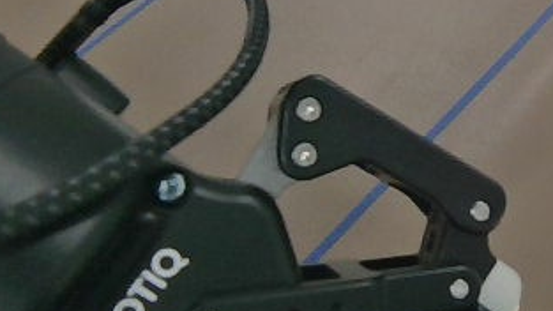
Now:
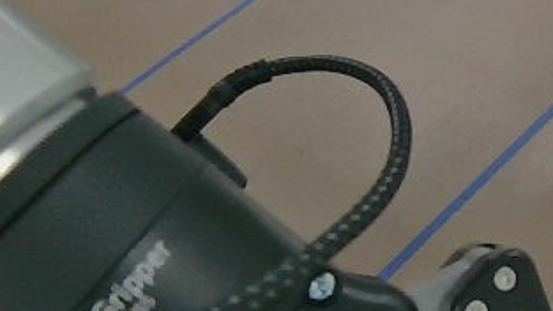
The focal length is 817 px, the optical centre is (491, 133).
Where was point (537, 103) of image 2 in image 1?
[477, 67]
